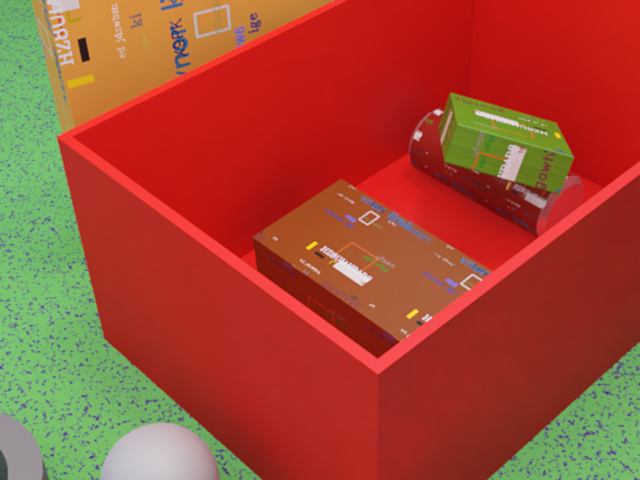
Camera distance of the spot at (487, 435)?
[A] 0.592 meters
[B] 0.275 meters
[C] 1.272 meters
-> A
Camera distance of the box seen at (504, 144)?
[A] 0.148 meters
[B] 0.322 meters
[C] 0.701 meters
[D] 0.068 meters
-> C
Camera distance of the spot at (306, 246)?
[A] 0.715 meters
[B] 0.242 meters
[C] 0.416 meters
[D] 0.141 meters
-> A
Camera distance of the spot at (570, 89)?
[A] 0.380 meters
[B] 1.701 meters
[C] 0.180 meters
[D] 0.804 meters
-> D
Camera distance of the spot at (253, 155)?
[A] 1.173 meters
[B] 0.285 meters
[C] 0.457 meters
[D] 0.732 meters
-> D
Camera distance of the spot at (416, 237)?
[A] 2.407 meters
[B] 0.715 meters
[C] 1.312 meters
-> B
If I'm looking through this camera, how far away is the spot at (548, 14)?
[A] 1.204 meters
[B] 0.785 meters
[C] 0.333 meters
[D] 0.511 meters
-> B
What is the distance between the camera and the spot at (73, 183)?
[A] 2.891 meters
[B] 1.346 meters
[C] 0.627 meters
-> C
